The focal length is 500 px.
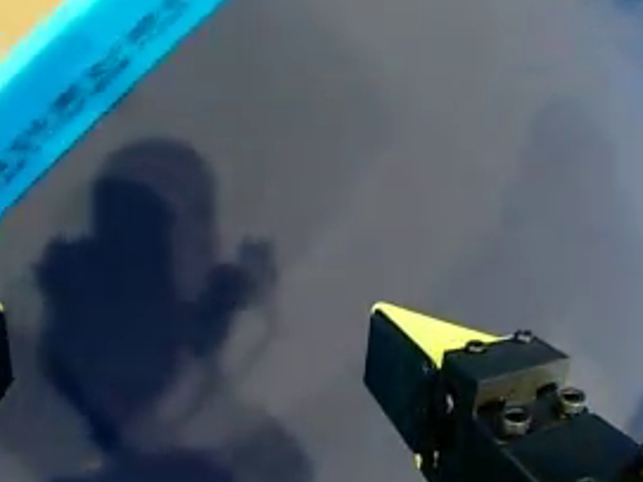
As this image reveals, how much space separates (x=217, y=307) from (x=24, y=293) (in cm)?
11.3

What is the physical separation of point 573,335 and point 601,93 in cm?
21.8

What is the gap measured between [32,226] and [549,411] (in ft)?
0.89

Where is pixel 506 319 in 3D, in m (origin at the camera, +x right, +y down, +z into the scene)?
(0.146, 0.066, 0.374)

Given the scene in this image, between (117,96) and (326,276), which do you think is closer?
(117,96)

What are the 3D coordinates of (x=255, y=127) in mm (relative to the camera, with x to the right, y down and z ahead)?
(-40, -69, 297)

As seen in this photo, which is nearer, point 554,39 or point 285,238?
point 285,238

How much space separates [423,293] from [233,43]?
0.683ft

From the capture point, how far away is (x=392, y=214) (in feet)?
1.09

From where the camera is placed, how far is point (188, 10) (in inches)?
9.41

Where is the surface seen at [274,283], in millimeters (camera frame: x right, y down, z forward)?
(-28, 26, 305)

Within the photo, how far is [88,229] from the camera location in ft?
0.87

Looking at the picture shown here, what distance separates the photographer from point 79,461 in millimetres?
269

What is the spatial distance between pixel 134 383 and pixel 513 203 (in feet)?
0.96

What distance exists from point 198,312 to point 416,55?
0.744ft

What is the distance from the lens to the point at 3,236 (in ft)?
0.81

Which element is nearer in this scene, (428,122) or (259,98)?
(259,98)

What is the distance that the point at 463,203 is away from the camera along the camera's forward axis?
0.35 metres

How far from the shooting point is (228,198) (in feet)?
0.96

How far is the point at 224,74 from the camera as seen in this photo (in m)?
0.29

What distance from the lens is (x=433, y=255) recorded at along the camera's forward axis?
345 mm

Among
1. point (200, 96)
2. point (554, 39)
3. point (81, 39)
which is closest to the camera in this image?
point (81, 39)

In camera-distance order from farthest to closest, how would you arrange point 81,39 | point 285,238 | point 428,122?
point 428,122
point 285,238
point 81,39
